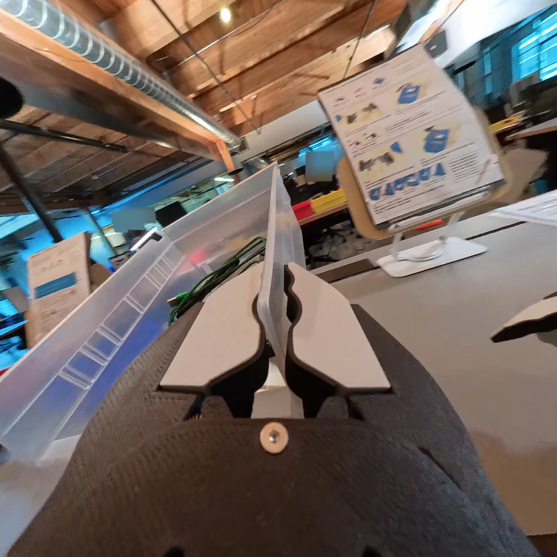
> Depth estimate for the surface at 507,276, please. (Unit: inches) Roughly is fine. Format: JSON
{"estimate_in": 18}
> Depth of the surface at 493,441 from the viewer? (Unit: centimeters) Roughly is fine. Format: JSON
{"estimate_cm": 24}
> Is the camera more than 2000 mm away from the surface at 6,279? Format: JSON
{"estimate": true}
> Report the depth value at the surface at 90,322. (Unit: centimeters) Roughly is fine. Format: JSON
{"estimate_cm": 22}
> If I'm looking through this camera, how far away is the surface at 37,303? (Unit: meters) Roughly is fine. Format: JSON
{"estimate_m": 0.94}
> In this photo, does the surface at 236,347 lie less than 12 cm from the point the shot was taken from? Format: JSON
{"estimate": true}
